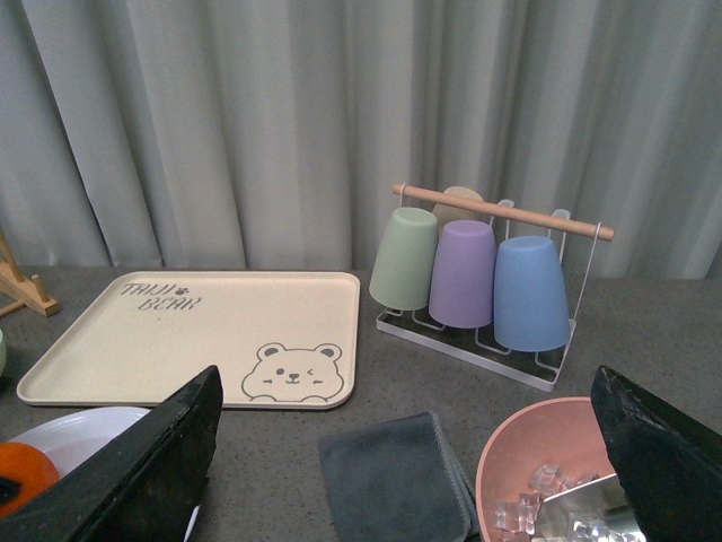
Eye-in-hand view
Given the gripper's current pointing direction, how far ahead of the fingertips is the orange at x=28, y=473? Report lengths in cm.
15.4 cm.

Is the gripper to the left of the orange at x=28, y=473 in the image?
No.

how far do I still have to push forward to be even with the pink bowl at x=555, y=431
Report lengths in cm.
17.2 cm.

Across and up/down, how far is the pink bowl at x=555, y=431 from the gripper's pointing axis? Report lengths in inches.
Right by 5.8 in, down by 8.5 in.

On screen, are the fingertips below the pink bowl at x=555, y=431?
No.

